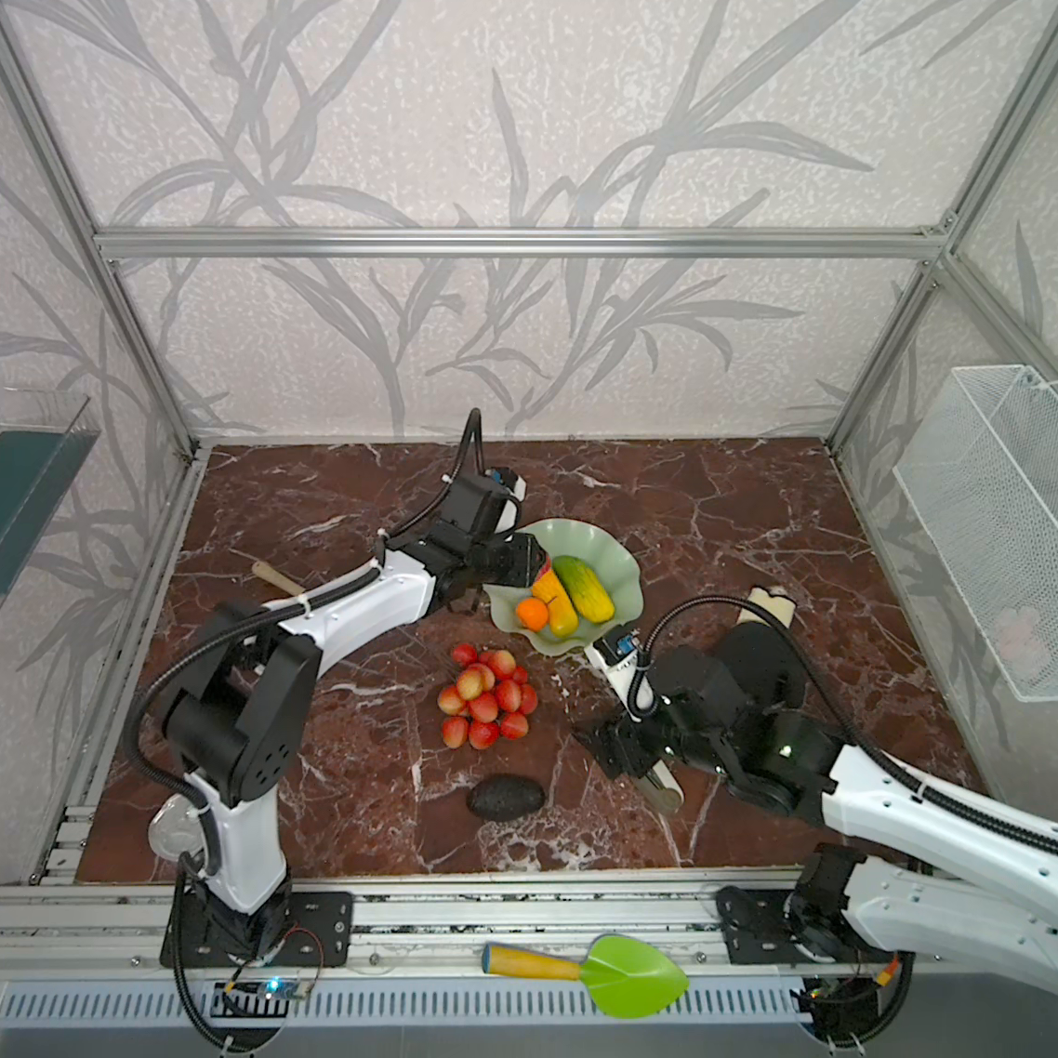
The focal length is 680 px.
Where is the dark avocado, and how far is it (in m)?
(497, 797), 0.801 m
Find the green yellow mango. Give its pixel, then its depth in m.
(591, 600), 0.978 m
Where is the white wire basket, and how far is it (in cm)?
(1048, 602), 79.3 cm
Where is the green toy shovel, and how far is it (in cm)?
(625, 976), 72.5 cm
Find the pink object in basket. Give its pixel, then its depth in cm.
(1021, 641), 74.8 cm
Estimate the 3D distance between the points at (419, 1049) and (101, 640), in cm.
69.8
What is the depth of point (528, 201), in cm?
94.1
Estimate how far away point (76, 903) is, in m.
0.789
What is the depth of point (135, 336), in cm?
105.7
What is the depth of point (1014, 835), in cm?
46.7
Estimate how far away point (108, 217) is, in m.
0.941
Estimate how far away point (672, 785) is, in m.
0.839
